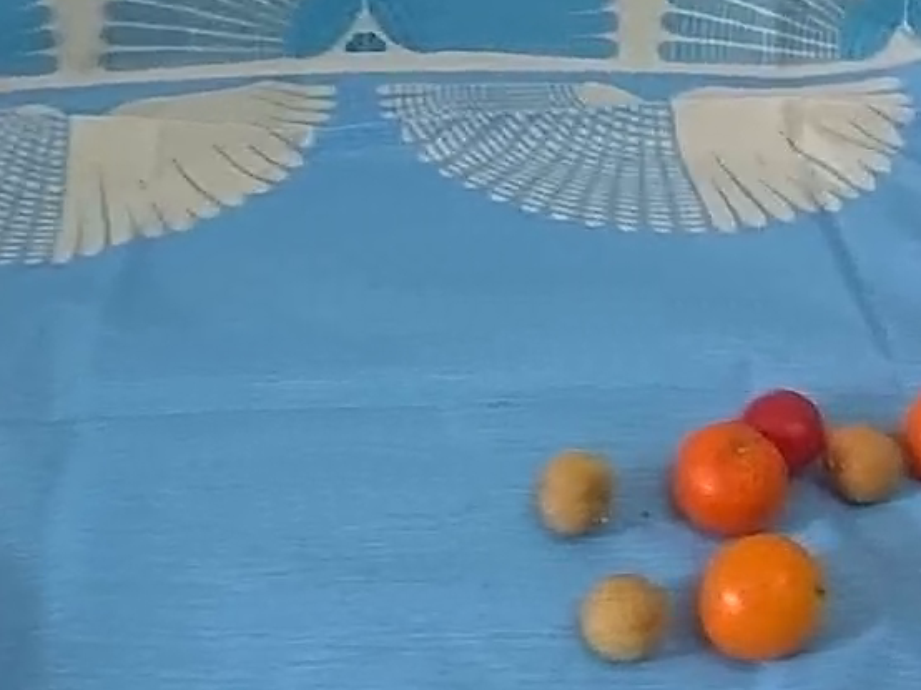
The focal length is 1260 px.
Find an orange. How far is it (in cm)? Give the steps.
Position in the image: (763, 589)
Edge pixels: (761, 534), (761, 659)
Size in the image = 659 - 534 = 125 px
Physical size ≈ 3.6 cm
Depth = focal length * physical size / size in the image = 1260 * 3.6 / 125 = 36.3 cm
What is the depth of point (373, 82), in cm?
60.2
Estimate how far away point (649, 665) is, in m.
0.36
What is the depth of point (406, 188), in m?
0.54
